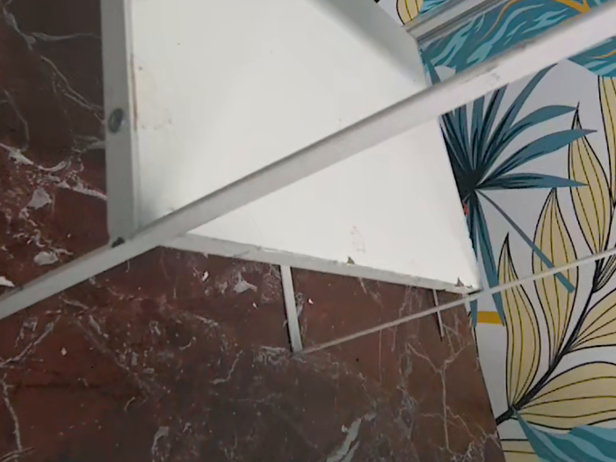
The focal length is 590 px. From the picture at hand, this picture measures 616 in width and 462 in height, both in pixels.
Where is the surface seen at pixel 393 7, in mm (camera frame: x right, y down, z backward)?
(139, -338, -905)

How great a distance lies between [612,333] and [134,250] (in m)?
0.736

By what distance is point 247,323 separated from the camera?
0.457 m

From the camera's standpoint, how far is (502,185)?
862 mm

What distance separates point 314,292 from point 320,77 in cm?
26.6

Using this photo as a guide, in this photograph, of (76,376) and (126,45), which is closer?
(126,45)

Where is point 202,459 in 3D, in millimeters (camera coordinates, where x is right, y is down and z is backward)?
(-62, 128, -392)

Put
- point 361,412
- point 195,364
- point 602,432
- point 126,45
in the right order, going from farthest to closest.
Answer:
point 602,432 > point 361,412 > point 195,364 > point 126,45

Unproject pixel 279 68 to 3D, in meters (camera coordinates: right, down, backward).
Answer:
(-0.013, -0.072, -0.271)

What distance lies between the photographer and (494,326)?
0.853m

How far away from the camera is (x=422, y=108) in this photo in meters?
0.131

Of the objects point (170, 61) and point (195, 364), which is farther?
point (195, 364)

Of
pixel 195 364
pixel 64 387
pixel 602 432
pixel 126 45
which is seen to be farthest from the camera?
pixel 602 432

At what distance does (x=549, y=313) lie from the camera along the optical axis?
2.650 feet

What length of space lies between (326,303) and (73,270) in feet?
1.210

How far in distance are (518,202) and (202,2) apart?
706 mm

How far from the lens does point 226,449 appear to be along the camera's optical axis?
408 millimetres

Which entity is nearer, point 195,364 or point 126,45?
point 126,45

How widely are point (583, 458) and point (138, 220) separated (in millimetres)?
767

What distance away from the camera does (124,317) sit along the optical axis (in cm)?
37.2

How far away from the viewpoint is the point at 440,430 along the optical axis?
65.5cm

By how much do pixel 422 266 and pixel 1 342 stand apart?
0.711 ft

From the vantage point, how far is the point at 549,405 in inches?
31.48
